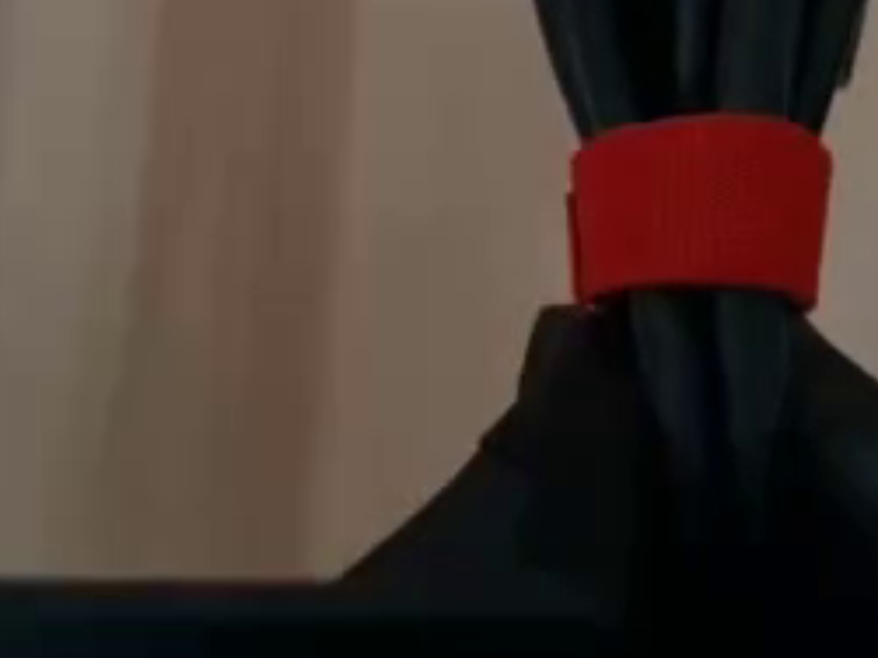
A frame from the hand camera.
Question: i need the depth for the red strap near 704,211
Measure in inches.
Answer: approx. 3.5 in

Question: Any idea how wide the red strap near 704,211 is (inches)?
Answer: approx. 0.6 in

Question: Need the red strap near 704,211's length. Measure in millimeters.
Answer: approx. 21 mm

